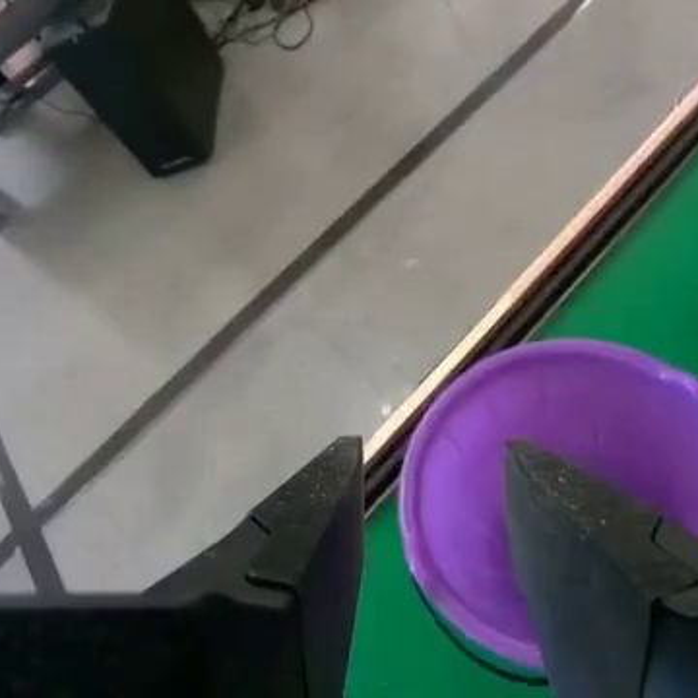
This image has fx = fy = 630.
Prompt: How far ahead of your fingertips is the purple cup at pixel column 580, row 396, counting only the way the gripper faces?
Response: Looks like 24.4 centimeters.

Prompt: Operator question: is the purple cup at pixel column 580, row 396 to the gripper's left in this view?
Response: No.

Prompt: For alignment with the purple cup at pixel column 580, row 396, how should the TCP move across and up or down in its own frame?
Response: The gripper should go 10.9 centimeters right and 9.4 centimeters down.

